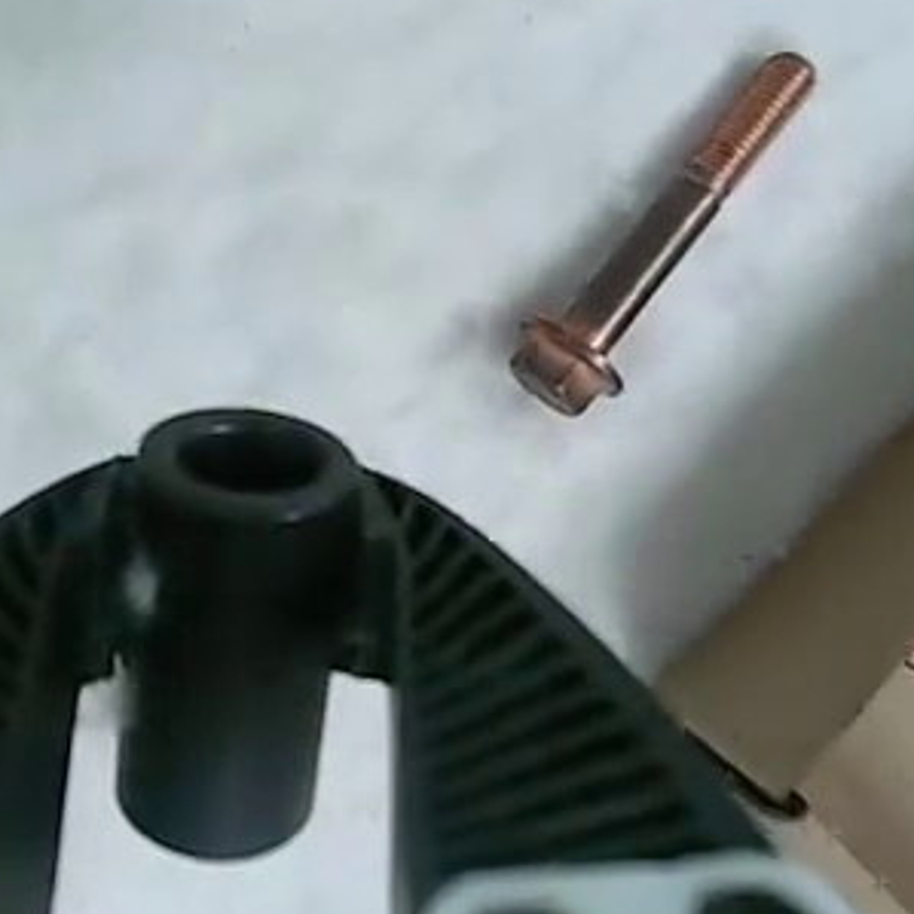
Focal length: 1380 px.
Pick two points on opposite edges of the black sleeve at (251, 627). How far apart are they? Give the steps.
Physical size: about 4.3 cm
Endpoints: (236, 859), (265, 414)
Apparent size = sqrt((265 - 236)^2 + (859 - 414)^2) = 446 px
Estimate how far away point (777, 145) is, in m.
0.245
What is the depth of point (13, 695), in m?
0.099
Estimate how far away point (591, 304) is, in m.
0.235
